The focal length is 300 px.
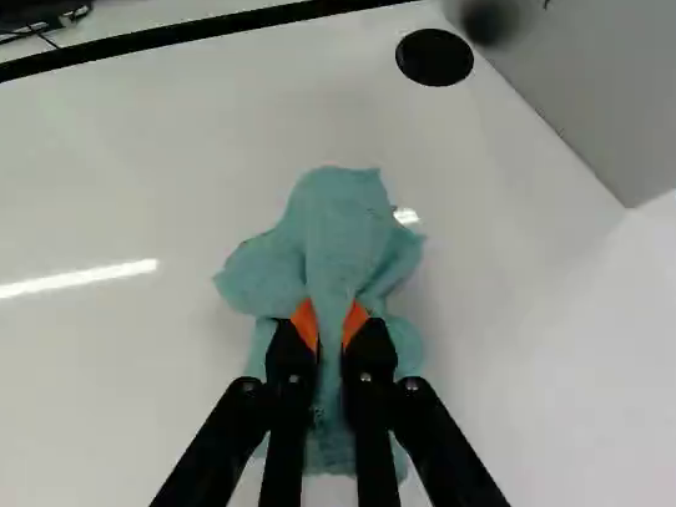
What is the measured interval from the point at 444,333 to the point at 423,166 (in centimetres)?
16.4

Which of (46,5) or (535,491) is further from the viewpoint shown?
(46,5)

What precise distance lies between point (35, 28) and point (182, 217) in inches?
13.34

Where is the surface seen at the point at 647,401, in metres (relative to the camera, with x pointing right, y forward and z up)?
(0.244, 0.233, -0.117)

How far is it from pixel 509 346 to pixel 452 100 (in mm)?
260

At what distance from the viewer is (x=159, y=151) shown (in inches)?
11.86

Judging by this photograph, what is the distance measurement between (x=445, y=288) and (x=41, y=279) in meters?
0.362

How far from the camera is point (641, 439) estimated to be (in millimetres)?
224

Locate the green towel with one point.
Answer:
[341, 236]

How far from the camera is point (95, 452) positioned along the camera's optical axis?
210 millimetres

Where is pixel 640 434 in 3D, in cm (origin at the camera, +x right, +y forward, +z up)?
(23.2, 22.5, -13.9)

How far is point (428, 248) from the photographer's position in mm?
275

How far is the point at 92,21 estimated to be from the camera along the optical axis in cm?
35.6

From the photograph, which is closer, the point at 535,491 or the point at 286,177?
the point at 535,491

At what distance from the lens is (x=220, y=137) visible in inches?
12.16

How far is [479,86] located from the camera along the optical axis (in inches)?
13.36

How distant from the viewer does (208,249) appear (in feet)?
0.879

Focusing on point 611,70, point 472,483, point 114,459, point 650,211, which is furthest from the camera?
point 650,211
